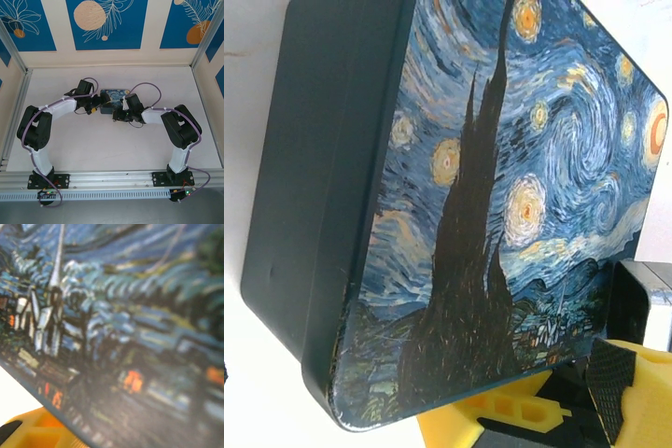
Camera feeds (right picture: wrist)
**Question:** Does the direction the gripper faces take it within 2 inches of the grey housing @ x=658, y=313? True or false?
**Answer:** False.

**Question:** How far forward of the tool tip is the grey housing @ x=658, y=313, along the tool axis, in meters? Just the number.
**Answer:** 0.037

